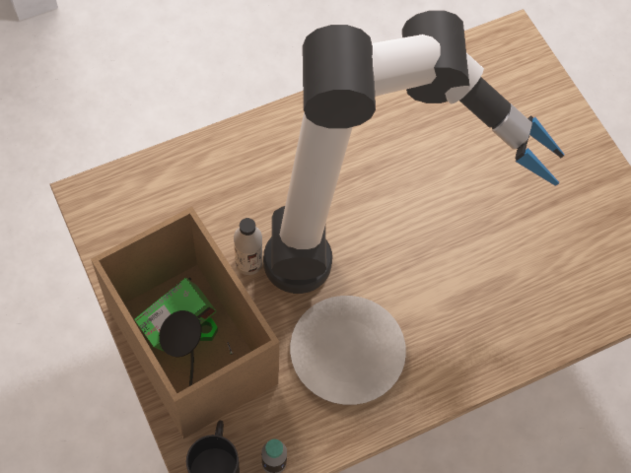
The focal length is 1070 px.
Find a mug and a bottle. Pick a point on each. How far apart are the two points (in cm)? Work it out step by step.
Mug: pixel (213, 454), depth ≈ 191.6 cm
Bottle: pixel (274, 456), depth ≈ 182.5 cm
Gap in the image plane ≈ 11.4 cm
Depth gap = 191.6 - 182.5 = 9.1 cm
Straight-line distance = √(gap in the image plane² + depth gap²) = √(11.4² + 9.1²) = 14.6 cm
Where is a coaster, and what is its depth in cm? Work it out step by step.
Location: (179, 333)
Edge pixels: (163, 350), (196, 317)
Size in pixels = √((196 - 163)² + (350 - 317)²) = 47 px
Actual size ≈ 8.4 cm
Depth = focal length · actual size / size in pixels = 1070 · 8.4 / 47 = 191.2 cm
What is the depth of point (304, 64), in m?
1.529
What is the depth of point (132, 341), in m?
1.896
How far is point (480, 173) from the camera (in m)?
2.204
